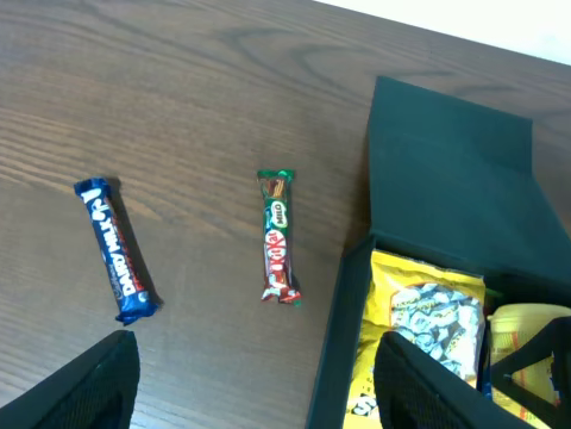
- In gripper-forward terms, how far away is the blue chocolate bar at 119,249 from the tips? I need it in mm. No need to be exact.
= 228
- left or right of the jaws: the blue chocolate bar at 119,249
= left
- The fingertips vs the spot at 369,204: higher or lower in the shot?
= lower
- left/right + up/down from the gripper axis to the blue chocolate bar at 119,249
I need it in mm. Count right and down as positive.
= (-121, 109)
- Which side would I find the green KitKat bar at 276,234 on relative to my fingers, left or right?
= right
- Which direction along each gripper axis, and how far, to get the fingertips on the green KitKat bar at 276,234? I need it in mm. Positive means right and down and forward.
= (21, 106, 251)
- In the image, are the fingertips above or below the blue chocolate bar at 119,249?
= below
